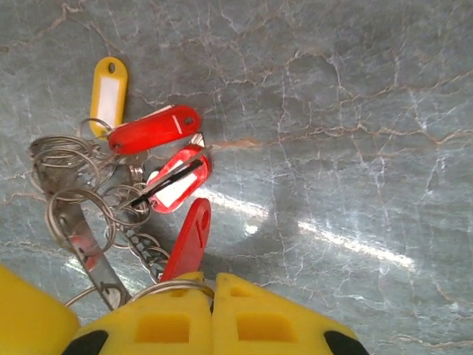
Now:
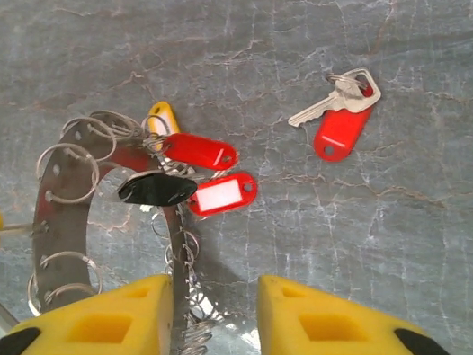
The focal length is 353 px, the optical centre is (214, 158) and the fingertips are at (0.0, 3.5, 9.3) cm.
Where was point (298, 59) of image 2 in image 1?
out of view
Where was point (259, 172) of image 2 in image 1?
[277, 128]
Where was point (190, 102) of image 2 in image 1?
[162, 43]
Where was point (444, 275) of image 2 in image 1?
out of view
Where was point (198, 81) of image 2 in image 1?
[166, 9]
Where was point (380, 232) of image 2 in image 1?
[441, 185]
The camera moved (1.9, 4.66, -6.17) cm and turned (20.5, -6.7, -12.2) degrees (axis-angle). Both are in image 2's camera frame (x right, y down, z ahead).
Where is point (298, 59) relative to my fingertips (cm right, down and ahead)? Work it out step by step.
Same point in image 1: out of view, so can't triangulate
Estimated depth ≈ 22.4 cm
Right of the camera = (x − centre x) × depth / focal length = (298 − 214) × 22.4 / 353 = 5.3 cm
Down from the camera = (y − centre y) × depth / focal length = (59 − 158) × 22.4 / 353 = -6.3 cm
From the fingertips = (right, down, depth) − fingertips = (5.3, -6.3, 22.4) − (0.0, 3.5, 9.3) = (5.3, -9.8, 13.1) cm
Would the fingertips close on that exact spot? no
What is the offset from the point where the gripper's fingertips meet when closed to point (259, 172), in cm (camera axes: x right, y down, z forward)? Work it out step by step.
Same point in image 1: (277, 128)
Lens distortion: small
Without the rotation = (277, 128) rotated by (-20.5, 6.7, 12.2) degrees = (316, 277)
Disparity in y = 277 − 172 = 105 px
Pixels from centre = 277 − 158 = 119 px
Depth = (focal length × move down − pixels from centre × move ahead) / disparity = (353 × 4.66 − 119 × (-6.17)) / 105 = (1644.98 − (-734.23)) / 105 = 2379.21 / 105 = 22.7 cm
Right of the camera = (x − centre x) × depth / focal length = (259 − 214) × 22.7 / 353 = 2.9 cm
Down from the camera = (y − centre y) × depth / focal length = (172 − 158) × 22.7 / 353 = 0.9 cm
From the fingertips = (right, down, depth) − fingertips = (2.9, 0.9, 22.7) − (0.0, 3.5, 9.3) = (2.9, -2.6, 13.4) cm
Would the fingertips close on that exact spot? no
